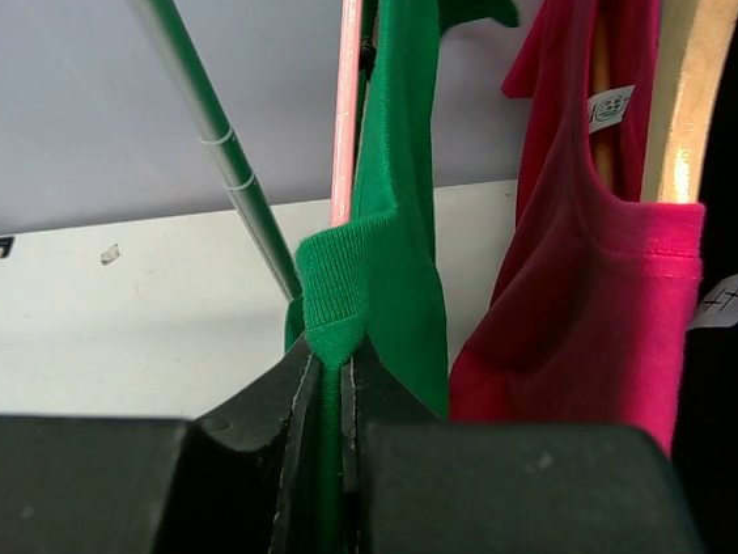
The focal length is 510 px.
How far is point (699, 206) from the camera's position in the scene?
0.150m

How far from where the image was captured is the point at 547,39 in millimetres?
366

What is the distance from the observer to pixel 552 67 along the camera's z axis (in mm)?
362

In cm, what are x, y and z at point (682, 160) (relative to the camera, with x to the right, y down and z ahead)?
(9.5, -3.5, 15.5)

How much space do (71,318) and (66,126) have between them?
230mm

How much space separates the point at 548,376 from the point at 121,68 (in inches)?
18.54

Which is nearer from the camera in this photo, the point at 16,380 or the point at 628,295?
the point at 628,295

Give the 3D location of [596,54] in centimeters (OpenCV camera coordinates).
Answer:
(12.2, -11.9, 27.5)

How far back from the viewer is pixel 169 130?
560 mm

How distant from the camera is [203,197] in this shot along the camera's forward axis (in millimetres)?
662

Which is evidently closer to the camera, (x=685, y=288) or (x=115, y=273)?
(x=685, y=288)

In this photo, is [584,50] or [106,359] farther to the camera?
[106,359]

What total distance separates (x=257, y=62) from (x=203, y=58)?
5.1cm

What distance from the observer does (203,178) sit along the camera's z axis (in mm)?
632

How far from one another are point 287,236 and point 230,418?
56.4cm

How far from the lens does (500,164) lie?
62.0cm

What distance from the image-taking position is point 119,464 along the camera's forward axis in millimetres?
32
